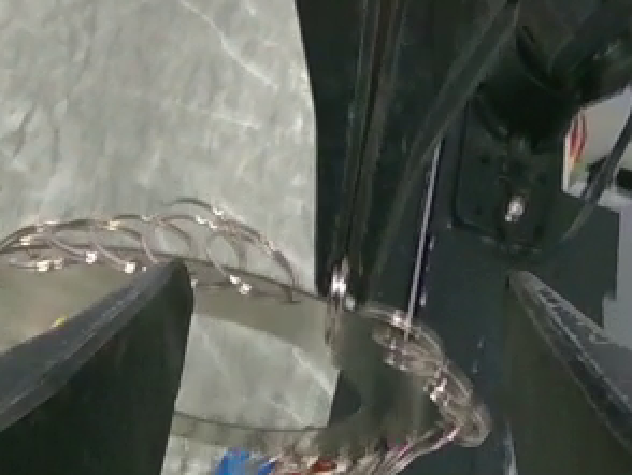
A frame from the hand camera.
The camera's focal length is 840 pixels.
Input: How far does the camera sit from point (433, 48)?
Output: 139 mm
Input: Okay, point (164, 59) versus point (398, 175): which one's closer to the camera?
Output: point (398, 175)
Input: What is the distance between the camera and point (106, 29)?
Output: 515 mm
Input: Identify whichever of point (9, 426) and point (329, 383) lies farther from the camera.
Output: point (329, 383)
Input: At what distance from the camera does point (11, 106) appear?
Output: 474 mm
